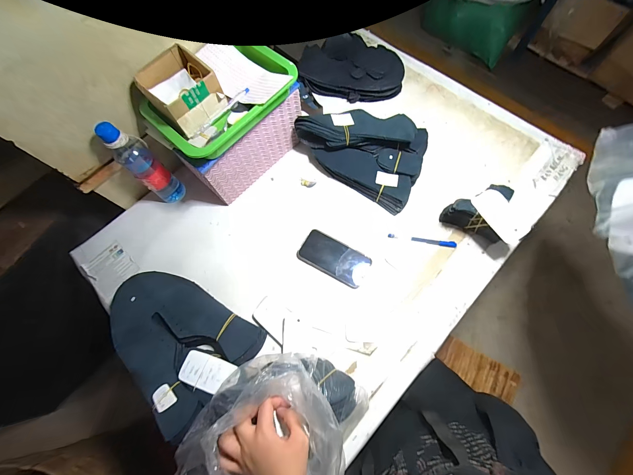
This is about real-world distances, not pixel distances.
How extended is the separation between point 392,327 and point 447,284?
0.489 feet

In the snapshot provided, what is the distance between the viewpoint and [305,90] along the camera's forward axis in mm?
724

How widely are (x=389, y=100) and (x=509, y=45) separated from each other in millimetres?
1901

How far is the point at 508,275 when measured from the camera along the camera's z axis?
1.35 m

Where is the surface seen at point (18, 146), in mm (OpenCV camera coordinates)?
(-465, -143, 422)

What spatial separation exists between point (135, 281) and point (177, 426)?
279 mm

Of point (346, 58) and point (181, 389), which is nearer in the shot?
point (181, 389)

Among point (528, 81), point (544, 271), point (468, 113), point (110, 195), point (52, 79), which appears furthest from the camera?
point (528, 81)

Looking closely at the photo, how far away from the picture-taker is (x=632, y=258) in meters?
0.38

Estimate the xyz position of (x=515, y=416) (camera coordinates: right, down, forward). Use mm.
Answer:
(344, 309, 466)

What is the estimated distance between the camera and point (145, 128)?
53.4 centimetres

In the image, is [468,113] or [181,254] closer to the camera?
[181,254]

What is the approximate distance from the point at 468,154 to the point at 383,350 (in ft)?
1.69

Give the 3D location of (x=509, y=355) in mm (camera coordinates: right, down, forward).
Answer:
(885, 542, 1239)

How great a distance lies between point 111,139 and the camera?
1.516 feet

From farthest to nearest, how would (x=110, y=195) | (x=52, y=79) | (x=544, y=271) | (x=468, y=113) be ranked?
(x=544, y=271), (x=468, y=113), (x=110, y=195), (x=52, y=79)

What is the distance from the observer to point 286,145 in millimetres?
663

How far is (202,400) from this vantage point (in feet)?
1.53

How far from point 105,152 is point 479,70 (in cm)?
226.5

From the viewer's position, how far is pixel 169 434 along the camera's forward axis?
455 mm

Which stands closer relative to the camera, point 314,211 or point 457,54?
point 314,211

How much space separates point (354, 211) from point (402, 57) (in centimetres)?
51.6

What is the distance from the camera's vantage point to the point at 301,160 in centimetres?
67.7
